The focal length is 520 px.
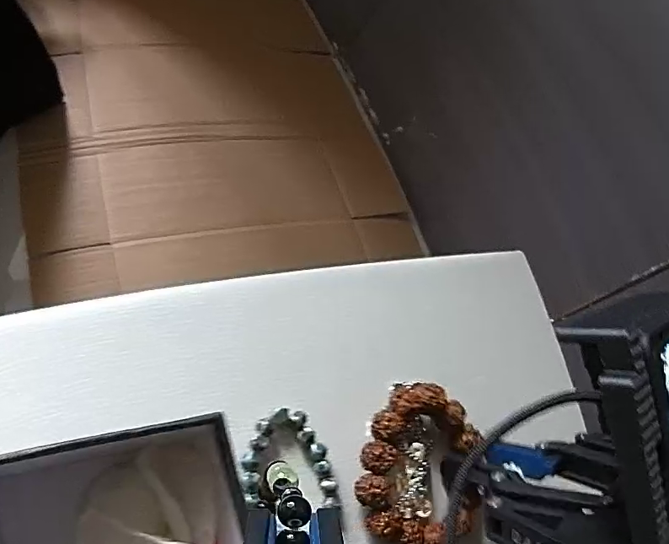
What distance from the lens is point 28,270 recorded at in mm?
653

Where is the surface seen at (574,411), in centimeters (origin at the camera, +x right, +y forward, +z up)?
(18.6, 35.8, -9.7)

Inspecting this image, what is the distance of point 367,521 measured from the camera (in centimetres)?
25.3

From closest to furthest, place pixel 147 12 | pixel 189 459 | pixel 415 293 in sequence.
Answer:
pixel 189 459
pixel 415 293
pixel 147 12

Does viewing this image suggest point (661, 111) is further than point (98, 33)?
No

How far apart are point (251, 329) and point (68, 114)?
0.735 m

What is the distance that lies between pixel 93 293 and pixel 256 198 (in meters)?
0.319

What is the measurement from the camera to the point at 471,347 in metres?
0.338

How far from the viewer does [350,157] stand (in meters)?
1.016

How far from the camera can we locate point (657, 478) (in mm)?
146

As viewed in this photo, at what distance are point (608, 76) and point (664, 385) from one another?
0.640 metres

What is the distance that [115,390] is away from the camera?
0.227m

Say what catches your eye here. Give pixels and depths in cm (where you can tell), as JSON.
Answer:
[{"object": "white pouch", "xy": [148, 530], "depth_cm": 18.0}, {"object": "dark wall", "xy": [665, 57], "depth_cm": 55.2}, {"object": "brown bracelet", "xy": [412, 397]}, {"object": "open black box", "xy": [100, 441], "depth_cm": 16.9}]

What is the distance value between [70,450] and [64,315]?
0.086 m

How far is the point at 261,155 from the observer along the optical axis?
921 millimetres

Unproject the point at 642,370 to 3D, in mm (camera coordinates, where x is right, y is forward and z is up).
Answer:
(109, 157, -28)

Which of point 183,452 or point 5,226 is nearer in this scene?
point 183,452

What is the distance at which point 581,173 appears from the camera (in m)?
0.698
